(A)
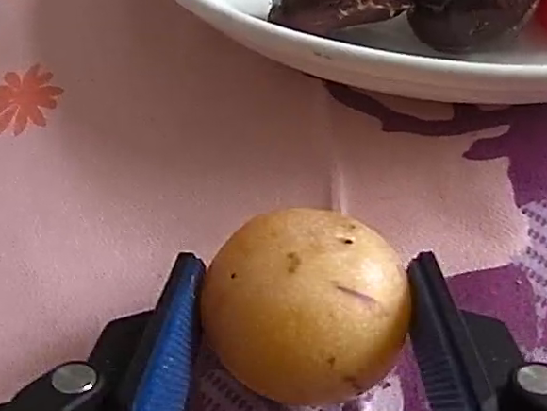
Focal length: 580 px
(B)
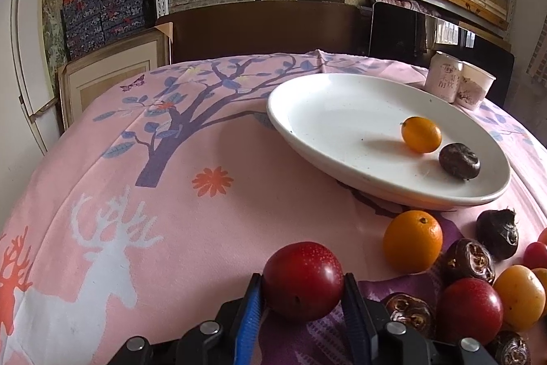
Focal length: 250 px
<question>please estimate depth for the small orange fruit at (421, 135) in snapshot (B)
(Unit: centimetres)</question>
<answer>Close to 20.5cm.</answer>
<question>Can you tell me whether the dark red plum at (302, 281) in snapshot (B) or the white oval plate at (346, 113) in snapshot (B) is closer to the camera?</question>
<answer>The dark red plum is nearer the lens.</answer>
